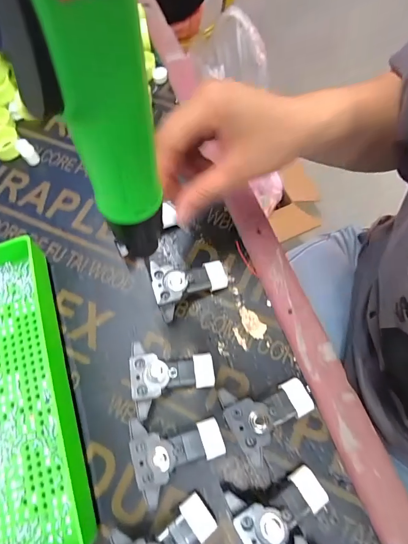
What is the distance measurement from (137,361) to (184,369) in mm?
38

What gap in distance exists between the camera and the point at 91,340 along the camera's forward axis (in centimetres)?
28.3

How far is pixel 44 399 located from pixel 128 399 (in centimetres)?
6.7

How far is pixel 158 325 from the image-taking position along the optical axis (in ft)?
0.94

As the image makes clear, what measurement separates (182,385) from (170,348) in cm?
3.6

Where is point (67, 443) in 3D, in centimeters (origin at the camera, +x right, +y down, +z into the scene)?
(-10.5, 13.1, 24.0)

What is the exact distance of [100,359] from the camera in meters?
0.28

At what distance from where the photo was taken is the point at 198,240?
0.32 meters

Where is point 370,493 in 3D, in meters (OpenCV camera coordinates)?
(0.116, 0.156, 0.230)

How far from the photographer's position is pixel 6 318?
280mm

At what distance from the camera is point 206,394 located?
0.853ft

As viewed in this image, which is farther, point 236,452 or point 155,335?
point 155,335

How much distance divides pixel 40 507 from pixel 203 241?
0.820ft

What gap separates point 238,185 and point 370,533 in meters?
0.26

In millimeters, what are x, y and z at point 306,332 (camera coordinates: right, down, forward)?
(84, 51, 273)

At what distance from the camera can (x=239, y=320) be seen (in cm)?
28.8

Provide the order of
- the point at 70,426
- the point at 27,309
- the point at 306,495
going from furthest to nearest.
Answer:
the point at 27,309, the point at 70,426, the point at 306,495

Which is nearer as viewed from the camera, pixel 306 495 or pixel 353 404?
pixel 306 495

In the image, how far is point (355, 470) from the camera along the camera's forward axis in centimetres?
23.7

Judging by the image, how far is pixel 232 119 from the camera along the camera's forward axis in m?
0.22

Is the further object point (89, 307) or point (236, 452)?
point (89, 307)

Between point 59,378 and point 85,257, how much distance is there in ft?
0.38

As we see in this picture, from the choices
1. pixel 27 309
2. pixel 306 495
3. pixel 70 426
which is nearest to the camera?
pixel 306 495
